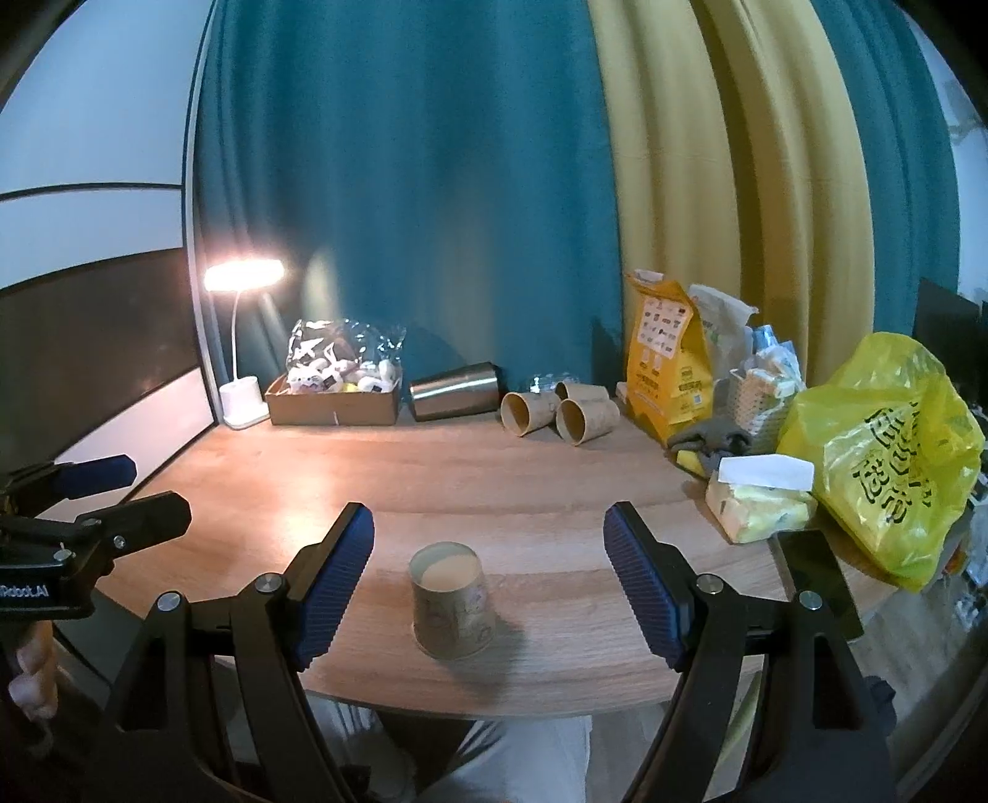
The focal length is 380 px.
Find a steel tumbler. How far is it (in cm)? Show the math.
Position in the image: (456, 390)
Opposite edges: (409, 400), (503, 384)
Span in pixels = sqrt((503 - 409)^2 + (400 - 384)^2) = 95 px
True span ≈ 16.6 cm
Distance = focal length * true span / span in pixels = 380 * 16.6 / 95 = 66.4 cm
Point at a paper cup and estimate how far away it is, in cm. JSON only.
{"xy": [452, 609], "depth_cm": 24.1}
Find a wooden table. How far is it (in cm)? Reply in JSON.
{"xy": [494, 482], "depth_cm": 49.9}
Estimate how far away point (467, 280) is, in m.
0.677
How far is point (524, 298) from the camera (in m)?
0.690
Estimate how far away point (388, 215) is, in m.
0.617
